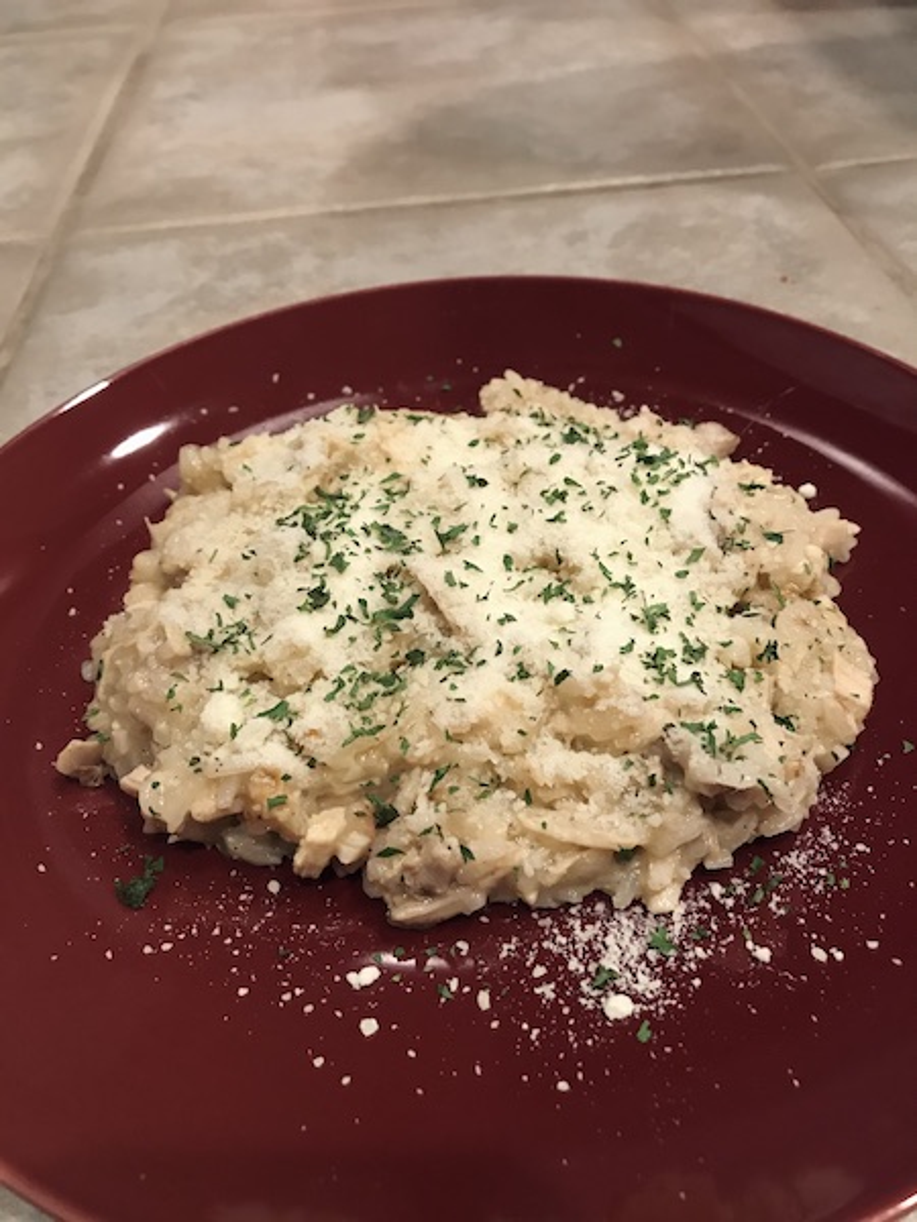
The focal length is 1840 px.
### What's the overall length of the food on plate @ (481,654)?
Somewhere around 0.185 meters.

